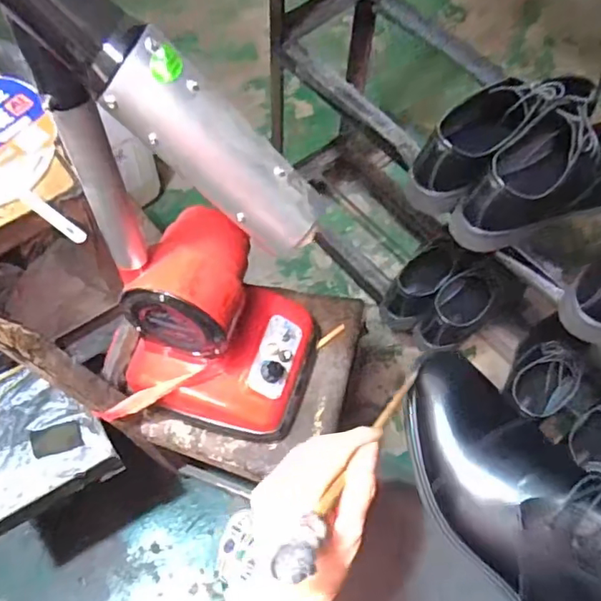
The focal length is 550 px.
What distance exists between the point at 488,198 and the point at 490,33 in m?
1.282

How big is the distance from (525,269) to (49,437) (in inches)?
25.01

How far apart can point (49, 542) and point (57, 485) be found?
27.8cm

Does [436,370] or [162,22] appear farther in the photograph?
[162,22]

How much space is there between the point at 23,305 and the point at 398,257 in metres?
0.717

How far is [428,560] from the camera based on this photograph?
0.467 meters

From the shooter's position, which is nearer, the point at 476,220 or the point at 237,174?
the point at 237,174

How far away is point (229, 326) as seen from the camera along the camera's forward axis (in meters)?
0.596

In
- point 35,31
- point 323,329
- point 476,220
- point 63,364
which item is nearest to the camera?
point 35,31

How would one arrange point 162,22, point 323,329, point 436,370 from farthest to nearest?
point 162,22, point 323,329, point 436,370

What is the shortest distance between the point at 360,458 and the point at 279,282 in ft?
2.712

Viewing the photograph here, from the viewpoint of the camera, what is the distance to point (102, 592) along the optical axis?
0.812 m

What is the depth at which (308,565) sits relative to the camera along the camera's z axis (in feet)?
0.879

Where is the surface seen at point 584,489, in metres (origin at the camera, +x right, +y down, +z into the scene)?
(0.189, 0.130, 0.369)

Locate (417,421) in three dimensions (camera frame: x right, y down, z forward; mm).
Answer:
(91, 99, 434)

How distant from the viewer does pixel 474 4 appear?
169.3 cm

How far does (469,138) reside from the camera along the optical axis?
0.830m

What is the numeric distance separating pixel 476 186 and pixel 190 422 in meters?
0.436

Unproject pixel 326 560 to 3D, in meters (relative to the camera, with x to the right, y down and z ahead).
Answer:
(0.016, 0.160, 0.316)

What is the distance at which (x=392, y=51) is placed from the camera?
4.798 ft

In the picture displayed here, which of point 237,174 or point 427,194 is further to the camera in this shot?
point 427,194

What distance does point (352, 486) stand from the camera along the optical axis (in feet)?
1.092

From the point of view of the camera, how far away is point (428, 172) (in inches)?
27.44
